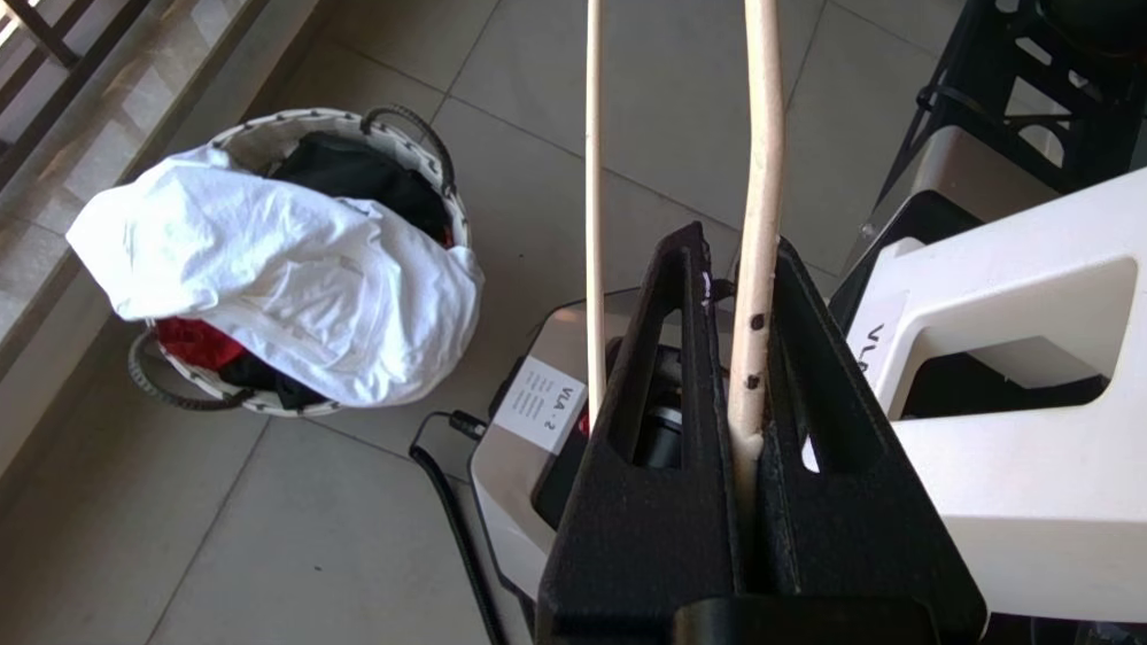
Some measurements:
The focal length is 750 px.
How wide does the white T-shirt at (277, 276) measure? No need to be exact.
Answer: That'd be about 191 mm.
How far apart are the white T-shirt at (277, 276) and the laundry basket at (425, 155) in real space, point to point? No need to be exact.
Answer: Close to 231 mm.
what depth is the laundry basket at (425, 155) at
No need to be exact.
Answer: The laundry basket at (425, 155) sits about 919 mm away.
